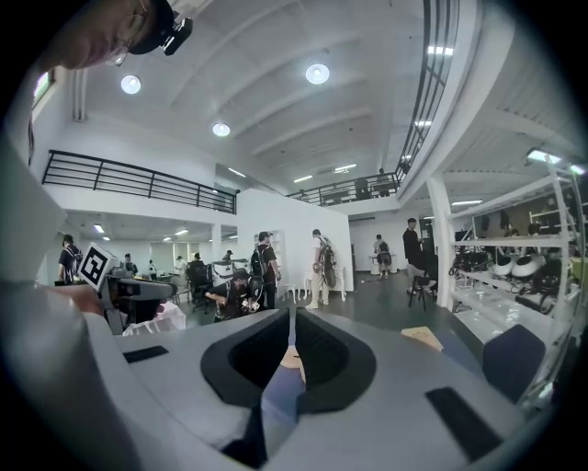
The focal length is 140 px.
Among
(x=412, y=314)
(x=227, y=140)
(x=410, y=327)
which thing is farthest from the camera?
(x=227, y=140)

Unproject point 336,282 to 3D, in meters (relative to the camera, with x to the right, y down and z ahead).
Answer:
(1.124, 1.180, 3.440)

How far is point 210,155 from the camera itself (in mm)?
4416

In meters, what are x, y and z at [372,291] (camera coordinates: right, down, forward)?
(2.117, 1.435, 3.297)

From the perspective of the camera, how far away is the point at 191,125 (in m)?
3.47

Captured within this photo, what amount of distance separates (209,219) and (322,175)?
669.8 centimetres

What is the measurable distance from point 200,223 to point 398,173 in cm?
711.7

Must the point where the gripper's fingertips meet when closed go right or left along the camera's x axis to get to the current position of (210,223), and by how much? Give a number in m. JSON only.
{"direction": "left", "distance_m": 2.677}

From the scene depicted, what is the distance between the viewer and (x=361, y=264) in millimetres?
5397

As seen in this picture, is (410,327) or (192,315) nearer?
(410,327)

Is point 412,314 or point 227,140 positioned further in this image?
point 227,140

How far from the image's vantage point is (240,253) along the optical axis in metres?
4.80

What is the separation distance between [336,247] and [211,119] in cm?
619.1

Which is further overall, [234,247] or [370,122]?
[234,247]

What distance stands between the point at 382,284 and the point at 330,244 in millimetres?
2130

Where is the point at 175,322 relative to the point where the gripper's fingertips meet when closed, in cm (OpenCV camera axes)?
(-132.3, 90.4, 102.8)

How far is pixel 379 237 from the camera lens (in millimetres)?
4983

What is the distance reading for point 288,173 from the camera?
7.70m

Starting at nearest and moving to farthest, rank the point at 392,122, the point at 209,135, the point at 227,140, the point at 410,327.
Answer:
1. the point at 410,327
2. the point at 392,122
3. the point at 209,135
4. the point at 227,140

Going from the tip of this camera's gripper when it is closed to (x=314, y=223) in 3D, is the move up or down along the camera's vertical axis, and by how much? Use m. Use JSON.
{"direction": "up", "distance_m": 0.454}

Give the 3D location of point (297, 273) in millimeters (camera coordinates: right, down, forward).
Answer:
(101, 1033, 3900)

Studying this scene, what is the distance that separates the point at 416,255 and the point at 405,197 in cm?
190.4

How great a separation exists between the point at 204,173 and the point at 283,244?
385.9cm

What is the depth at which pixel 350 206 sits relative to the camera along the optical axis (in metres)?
4.72

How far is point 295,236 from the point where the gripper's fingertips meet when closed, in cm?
384.6

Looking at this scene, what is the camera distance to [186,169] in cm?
367.7

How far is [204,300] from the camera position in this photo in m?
2.82
